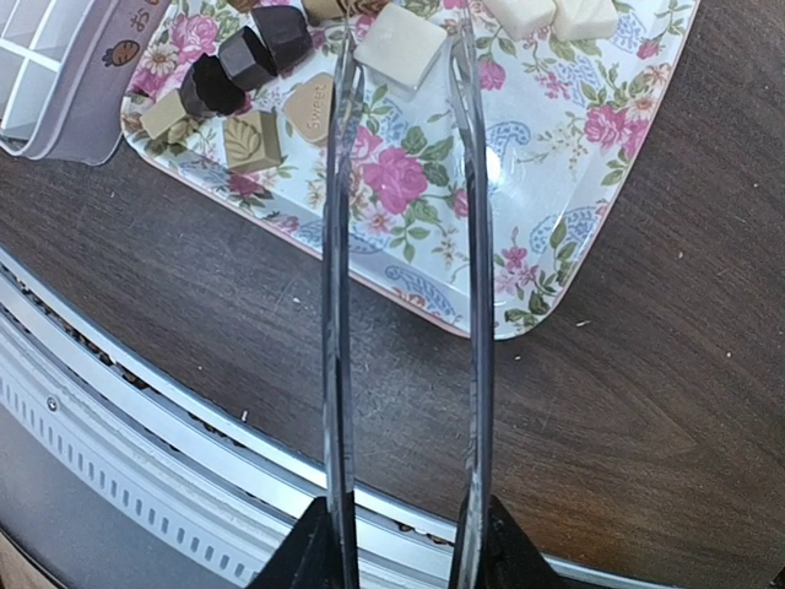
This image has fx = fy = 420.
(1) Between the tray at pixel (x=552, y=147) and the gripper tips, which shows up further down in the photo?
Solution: the gripper tips
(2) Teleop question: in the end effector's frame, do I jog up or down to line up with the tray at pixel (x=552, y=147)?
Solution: up
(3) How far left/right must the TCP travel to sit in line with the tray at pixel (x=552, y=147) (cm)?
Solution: right by 6.0 cm
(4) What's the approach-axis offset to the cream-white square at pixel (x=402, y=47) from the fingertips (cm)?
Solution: 10.1 cm
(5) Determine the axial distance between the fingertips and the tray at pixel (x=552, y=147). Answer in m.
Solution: 0.101 m
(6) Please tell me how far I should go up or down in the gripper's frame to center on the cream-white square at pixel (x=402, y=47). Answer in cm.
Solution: up by 11.5 cm
